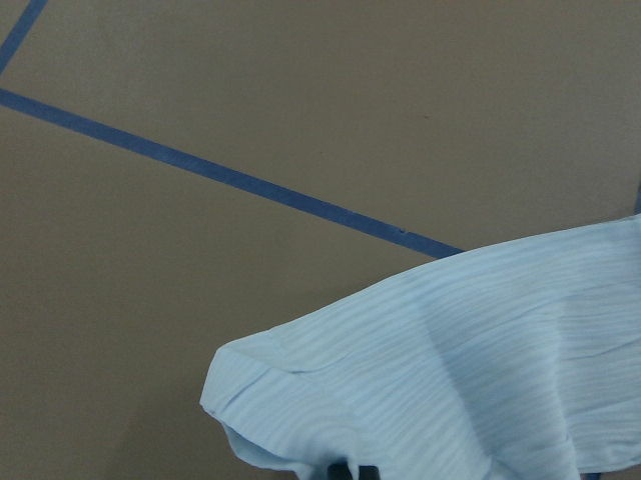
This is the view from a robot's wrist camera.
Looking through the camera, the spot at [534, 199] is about 27.6 centimetres away.
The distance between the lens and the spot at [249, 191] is 26.8 centimetres.
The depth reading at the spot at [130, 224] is 25.9 centimetres.
